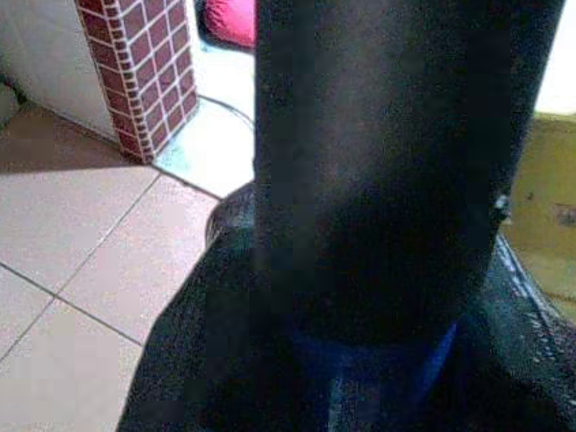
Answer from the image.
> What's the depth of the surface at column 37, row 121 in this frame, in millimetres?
1052 mm
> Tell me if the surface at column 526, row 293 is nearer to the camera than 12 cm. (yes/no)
yes
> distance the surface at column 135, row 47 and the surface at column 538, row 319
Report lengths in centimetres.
83.5 cm
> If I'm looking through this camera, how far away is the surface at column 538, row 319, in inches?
2.5 in
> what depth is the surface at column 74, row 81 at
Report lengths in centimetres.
93.6 cm
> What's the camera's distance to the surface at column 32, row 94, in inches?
42.0 in
